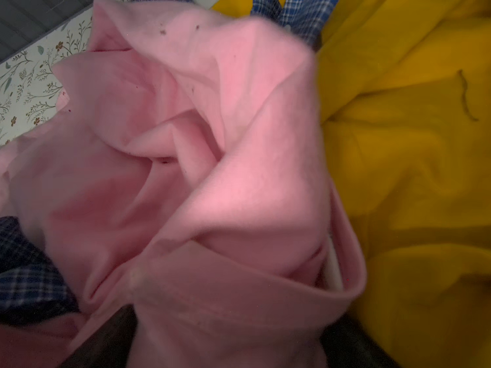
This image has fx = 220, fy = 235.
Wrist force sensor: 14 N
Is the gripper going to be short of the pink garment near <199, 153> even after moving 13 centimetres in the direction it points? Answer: No.
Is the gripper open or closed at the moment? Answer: The gripper looks open, with its two dark tips apart at the bottom of the view.
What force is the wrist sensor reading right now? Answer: 14 N
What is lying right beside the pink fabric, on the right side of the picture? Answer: Yellow fabric
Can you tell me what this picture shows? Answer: A close-up of crumpled pink and mustard-yellow fabric with some blue plaid cloth, and a white floral-patterned surface in the top left corner.
